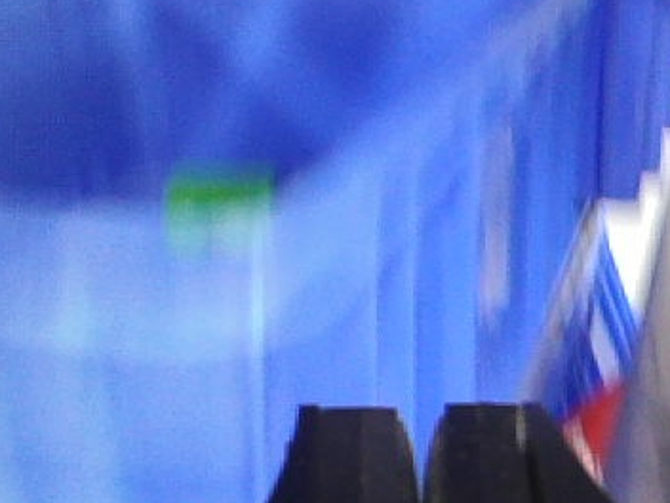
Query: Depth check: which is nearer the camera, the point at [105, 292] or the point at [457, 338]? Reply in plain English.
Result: The point at [105, 292] is nearer.
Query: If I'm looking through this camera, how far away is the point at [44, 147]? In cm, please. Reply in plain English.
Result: That's 57.2 cm.
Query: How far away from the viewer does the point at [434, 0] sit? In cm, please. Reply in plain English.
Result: Looks like 54.3 cm.
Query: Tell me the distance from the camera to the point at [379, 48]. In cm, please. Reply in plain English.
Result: Looks like 56.8 cm.
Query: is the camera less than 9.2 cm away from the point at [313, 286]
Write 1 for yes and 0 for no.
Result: 0
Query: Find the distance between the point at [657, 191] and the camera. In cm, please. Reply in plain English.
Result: It's about 58.4 cm away.
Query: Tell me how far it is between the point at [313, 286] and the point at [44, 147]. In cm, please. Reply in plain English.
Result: Roughly 42.9 cm in a straight line.
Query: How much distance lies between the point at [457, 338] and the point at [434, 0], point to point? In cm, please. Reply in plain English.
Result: Somewhere around 30.0 cm.
